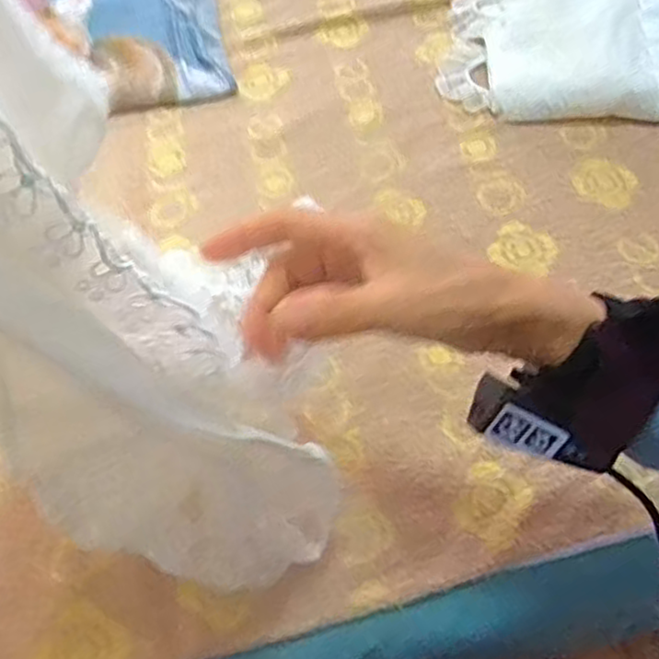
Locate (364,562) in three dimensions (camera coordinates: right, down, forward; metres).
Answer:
(0.023, 0.145, 0.458)

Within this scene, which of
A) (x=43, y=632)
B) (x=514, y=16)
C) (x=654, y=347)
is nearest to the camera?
(x=654, y=347)

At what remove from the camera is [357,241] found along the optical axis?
31.0 cm

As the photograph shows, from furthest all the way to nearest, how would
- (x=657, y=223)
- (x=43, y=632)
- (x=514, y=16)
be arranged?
(x=514, y=16) > (x=657, y=223) > (x=43, y=632)

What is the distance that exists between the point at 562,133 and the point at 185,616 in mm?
478

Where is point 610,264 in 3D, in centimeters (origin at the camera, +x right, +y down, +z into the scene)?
(22.4, -5.3, 54.7)

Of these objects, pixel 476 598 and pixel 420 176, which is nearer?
pixel 476 598

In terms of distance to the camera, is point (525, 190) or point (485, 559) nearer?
point (485, 559)

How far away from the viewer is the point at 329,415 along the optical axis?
505 mm

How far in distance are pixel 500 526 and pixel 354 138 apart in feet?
1.13

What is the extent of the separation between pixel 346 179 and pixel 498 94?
0.16 m

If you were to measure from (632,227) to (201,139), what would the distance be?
38.1 centimetres

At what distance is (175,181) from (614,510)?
1.398 ft

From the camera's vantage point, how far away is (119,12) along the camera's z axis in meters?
0.70

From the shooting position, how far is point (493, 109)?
1.993ft

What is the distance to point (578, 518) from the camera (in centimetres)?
46.2

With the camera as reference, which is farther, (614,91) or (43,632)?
(614,91)

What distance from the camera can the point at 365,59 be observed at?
660 mm

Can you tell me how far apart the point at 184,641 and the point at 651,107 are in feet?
1.81

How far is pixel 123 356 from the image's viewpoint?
245 millimetres

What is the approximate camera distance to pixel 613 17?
0.61 metres

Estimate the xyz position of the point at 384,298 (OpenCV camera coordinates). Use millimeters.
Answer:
(23, -13, 288)

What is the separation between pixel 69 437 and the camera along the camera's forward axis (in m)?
0.33
